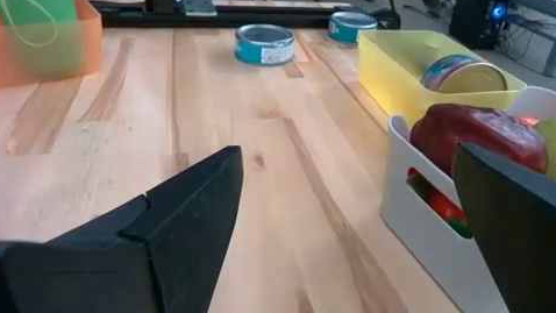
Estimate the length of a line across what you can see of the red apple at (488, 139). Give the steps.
Actual span ≈ 7.9 cm
Opposite edges: (410, 139), (543, 139)
Span in pixels = 543 − 410 = 133 px
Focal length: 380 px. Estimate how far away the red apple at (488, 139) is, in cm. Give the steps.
Distance = focal length × actual span / span in pixels = 380 × 7.9 / 133 = 22.6 cm
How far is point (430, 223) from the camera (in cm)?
24.1
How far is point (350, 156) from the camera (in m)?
0.37
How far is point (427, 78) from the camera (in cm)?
39.7
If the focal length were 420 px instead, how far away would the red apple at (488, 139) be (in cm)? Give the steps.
Distance = focal length × actual span / span in pixels = 420 × 7.9 / 133 = 24.9 cm
